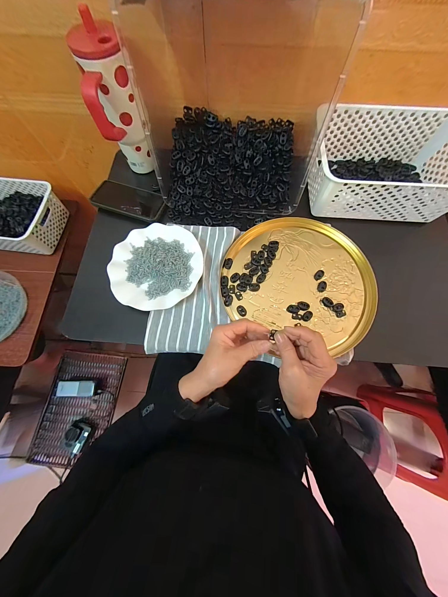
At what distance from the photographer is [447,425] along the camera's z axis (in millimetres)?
653

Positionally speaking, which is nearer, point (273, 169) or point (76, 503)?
point (76, 503)

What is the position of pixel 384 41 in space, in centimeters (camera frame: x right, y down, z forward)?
(26.3, -42.2, 34.1)

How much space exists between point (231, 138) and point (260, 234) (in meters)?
0.215

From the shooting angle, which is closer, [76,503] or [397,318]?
[76,503]

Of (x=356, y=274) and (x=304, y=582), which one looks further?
(x=356, y=274)

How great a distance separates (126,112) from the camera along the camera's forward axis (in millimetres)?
396

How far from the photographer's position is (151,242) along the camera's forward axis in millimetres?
443

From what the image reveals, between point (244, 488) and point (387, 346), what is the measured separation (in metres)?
0.540

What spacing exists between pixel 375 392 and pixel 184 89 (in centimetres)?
124.6

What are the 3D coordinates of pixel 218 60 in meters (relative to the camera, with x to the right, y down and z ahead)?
(-0.010, -0.437, 0.381)

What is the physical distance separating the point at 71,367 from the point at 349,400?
1.017 metres

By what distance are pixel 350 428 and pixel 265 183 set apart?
778 millimetres

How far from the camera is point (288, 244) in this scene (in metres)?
0.443

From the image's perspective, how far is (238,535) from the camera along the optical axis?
0.291m

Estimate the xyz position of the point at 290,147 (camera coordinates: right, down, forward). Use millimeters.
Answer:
(144, -326, 446)

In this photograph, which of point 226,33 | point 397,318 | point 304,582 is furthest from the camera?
point 397,318

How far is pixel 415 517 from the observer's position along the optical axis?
105.1 centimetres

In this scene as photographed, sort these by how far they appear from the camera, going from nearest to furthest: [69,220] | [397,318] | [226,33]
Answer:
[226,33], [397,318], [69,220]

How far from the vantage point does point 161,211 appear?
0.478m

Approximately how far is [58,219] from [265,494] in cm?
90.5

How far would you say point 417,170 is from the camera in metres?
0.509

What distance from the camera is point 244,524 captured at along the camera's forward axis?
29.8 centimetres
